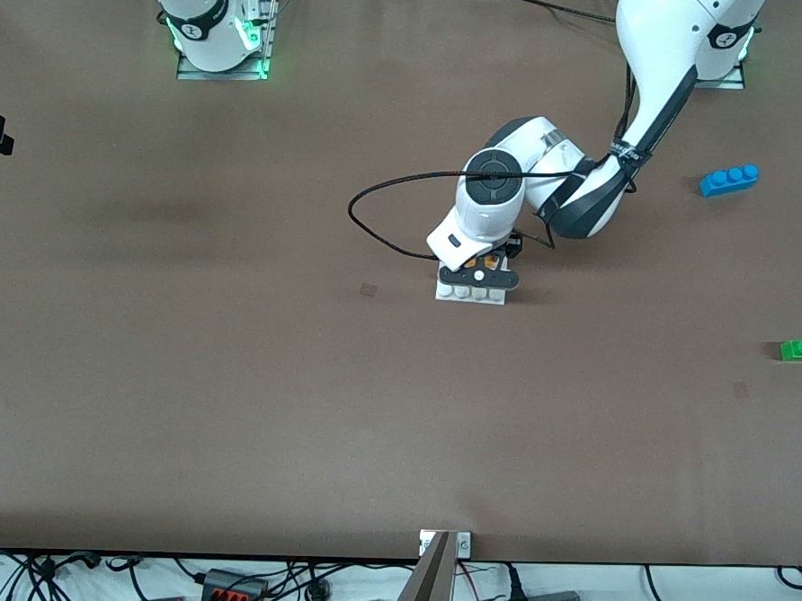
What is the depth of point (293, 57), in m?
1.284
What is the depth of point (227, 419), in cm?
103.4
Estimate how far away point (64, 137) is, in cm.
121.9
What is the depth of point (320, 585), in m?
0.948
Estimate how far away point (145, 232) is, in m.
1.151
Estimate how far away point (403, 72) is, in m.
1.258
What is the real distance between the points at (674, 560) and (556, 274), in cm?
52.4
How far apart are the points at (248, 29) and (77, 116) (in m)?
0.402
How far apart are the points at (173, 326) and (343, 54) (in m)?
0.673
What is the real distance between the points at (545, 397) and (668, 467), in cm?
23.7
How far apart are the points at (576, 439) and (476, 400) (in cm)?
18.6
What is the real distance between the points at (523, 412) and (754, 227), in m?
0.586
